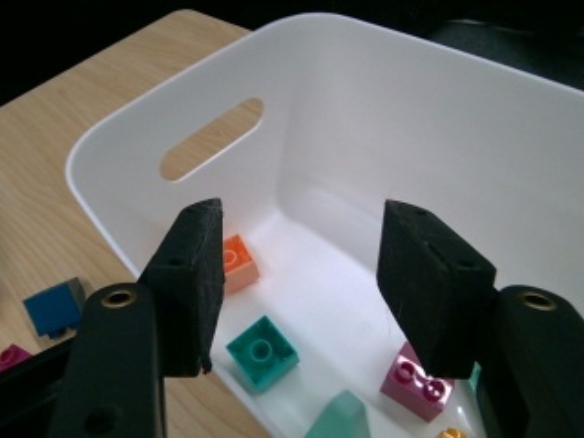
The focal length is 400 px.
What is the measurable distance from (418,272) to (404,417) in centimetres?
18.3

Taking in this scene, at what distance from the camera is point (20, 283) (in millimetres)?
311

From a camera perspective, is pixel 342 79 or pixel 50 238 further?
pixel 50 238

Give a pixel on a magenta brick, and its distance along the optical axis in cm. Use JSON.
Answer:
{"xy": [413, 384], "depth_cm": 21.0}

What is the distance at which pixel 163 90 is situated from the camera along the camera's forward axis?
0.670 ft

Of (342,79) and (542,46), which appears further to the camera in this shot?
(542,46)

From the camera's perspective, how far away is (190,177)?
0.813ft

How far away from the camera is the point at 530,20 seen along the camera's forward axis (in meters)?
1.470

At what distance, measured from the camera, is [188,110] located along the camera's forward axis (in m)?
0.222

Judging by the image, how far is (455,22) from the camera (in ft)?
5.816

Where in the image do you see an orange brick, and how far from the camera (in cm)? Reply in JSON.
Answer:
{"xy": [236, 263], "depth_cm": 27.5}

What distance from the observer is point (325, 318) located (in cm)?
27.2

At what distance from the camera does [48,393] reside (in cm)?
6.2

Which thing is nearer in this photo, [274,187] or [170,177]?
[274,187]

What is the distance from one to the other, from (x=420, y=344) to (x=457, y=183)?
0.607ft

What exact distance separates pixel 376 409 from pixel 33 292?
27.1cm

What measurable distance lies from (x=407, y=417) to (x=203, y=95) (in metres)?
0.218

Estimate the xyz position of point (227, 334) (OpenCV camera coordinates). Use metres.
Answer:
(-0.044, 0.079, 0.269)

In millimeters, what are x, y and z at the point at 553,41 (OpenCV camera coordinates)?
(900, -613, 1408)

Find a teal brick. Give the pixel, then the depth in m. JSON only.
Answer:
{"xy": [263, 351], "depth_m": 0.242}
